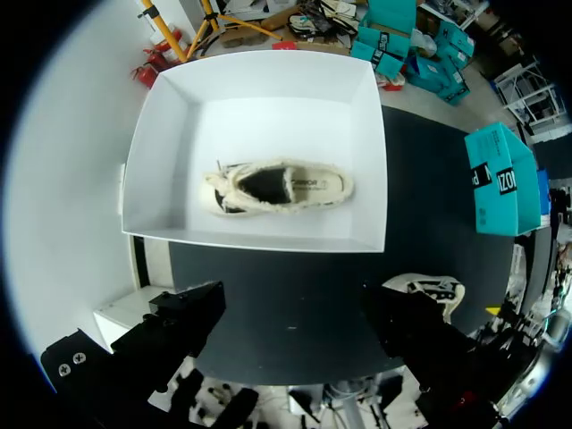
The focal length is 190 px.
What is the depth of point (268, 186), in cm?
28.0
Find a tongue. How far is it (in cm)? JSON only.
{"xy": [269, 187], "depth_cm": 28.0}
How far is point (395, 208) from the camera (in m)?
0.347
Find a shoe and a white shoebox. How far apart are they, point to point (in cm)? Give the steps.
Shoe: pixel (287, 187), depth ≈ 26.1 cm
White shoebox: pixel (256, 105), depth ≈ 33.8 cm
Gap in the image plane ≈ 20.6 cm
Depth gap = 33.8 − 26.1 = 7.7 cm
Straight-line distance = √(gap in the image plane² + depth gap²) = √(20.6² + 7.7²) = 22.0 cm
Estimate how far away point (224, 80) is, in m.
0.274
